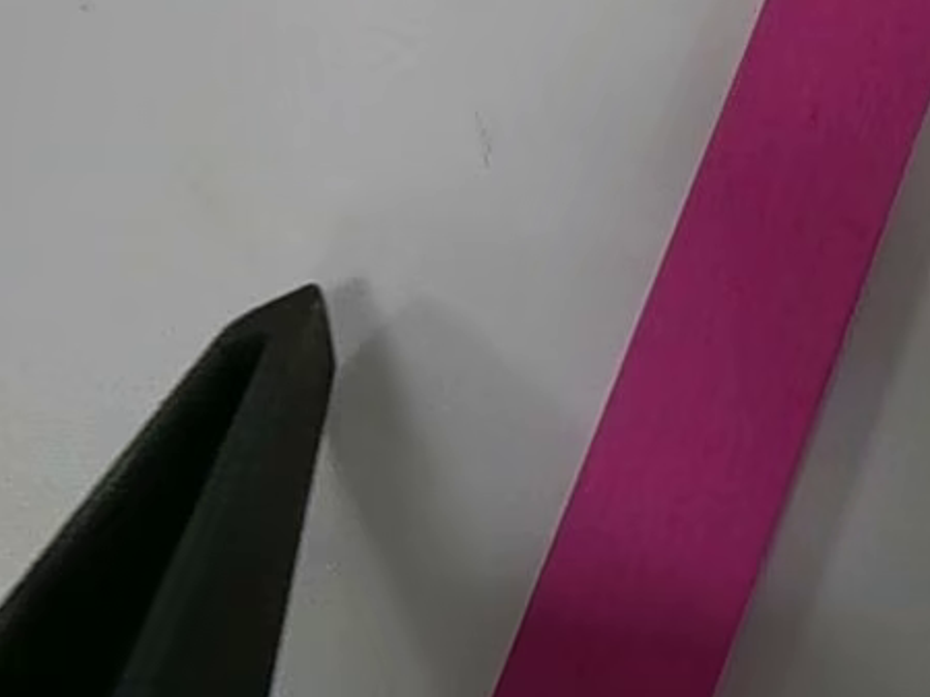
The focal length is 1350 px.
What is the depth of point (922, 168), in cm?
13.5
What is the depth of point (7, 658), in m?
0.085
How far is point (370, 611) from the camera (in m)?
0.129
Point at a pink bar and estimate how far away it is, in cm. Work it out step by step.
Pixel: (749, 311)
Edges: (679, 224), (858, 293)
Span in the image = sqrt((858 - 679)^2 + (293 - 224)^2) = 192 px
Real span ≈ 1.8 cm
Depth = focal length * real span / span in the image = 1350 * 1.8 / 192 = 12.7 cm
